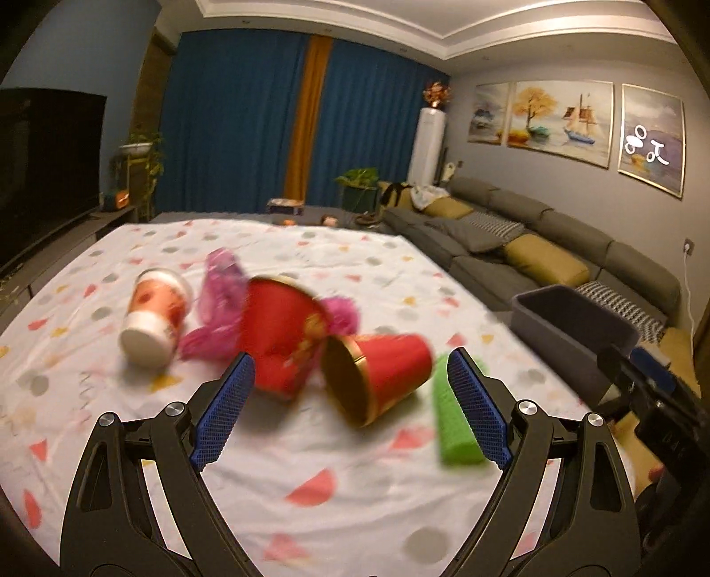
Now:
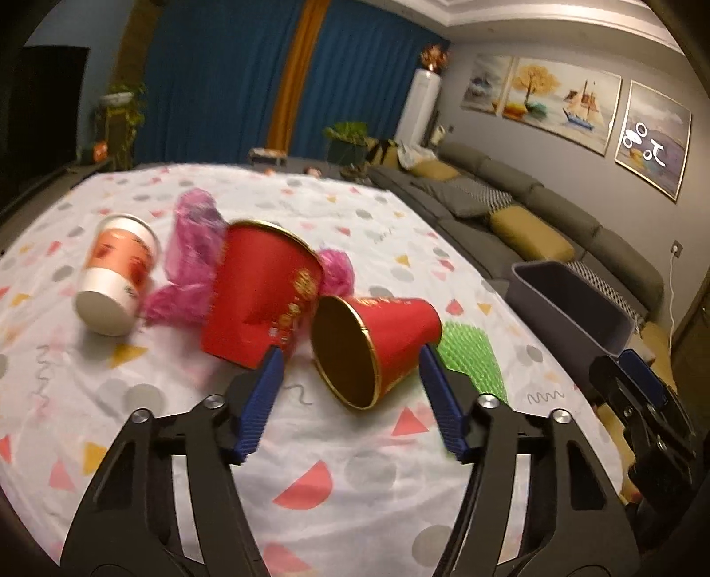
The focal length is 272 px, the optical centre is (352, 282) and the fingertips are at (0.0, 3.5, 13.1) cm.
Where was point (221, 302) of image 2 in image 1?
[245, 341]
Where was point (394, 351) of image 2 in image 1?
[388, 379]
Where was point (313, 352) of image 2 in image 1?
[324, 381]
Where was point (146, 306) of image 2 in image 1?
[183, 343]
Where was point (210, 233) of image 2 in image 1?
[234, 286]
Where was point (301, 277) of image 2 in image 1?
[310, 321]
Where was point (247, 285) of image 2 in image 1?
[266, 327]
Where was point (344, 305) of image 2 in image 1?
[341, 342]
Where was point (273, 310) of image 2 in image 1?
[287, 346]
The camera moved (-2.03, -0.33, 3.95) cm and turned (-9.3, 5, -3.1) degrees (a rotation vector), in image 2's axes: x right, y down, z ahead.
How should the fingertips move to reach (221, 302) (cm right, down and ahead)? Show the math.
In image 1: (245, 341)
Lens distortion: too large to triangulate
Depth by eye: about 14.2 cm
Right of the camera: about -7.5 cm
Down from the camera: about 1.2 cm
Offset = (right, down, depth) - fingertips = (-7.5, 1.2, 14.2) - (0.0, 3.5, 13.1) = (-7.5, -2.3, 1.1) cm
Between the fingers? no
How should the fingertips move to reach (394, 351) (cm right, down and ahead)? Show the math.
In image 1: (388, 379)
Lens distortion: small
With the camera's turn undone = (388, 379) rotated by (9.3, -5, 3.1) degrees = (359, 332)
Shift in x = 359 - 394 = -35 px
Pixels from centre = 359 - 352 = 7 px
Depth = (focal length * move right - pixels from centre * move ahead) / shift = (272 * (-2.03) - 7 * 3.95) / (-35) = (-552.16 - 27.65) / (-35) = -579.81 / (-35) = 16.6 cm
Right of the camera = (x - centre x) * depth / focal length = (394 - 352) * 16.6 / 272 = 2.6 cm
Down from the camera = (y - centre y) * depth / focal length = (351 - 282) * 16.6 / 272 = 4.2 cm
Offset = (right, down, depth) - fingertips = (2.6, 4.2, 16.6) - (0.0, 3.5, 13.1) = (2.6, 0.7, 3.5) cm
Between the fingers? no
